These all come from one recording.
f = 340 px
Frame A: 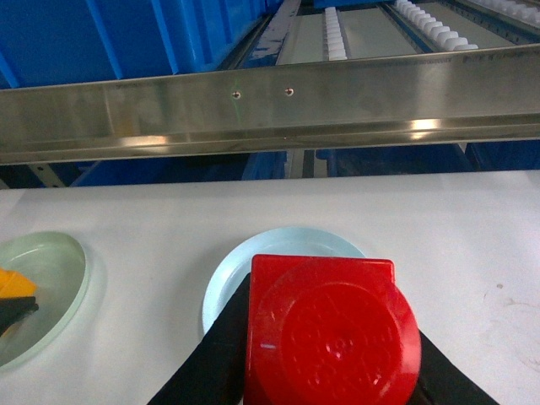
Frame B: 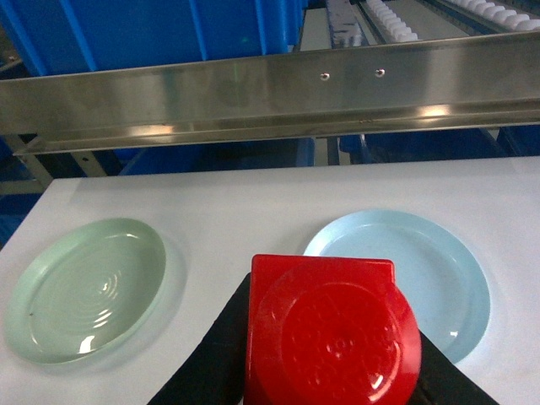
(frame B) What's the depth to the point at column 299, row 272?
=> Its depth is about 7 centimetres.
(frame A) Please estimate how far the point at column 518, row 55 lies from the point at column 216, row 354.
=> Around 38 centimetres.
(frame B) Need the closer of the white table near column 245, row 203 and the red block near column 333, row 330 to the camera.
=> The red block, by the look of it.
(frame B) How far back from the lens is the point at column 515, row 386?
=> That's 28 centimetres.
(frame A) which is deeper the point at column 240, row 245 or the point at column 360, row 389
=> The more distant is the point at column 240, row 245.
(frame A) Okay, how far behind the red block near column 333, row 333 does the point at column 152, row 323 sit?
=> The gap is 30 centimetres.
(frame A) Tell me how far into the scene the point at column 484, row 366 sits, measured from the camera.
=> It's about 30 centimetres away.
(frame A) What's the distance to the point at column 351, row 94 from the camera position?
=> Maybe 35 centimetres.
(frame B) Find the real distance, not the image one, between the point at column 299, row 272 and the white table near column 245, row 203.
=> Around 40 centimetres.
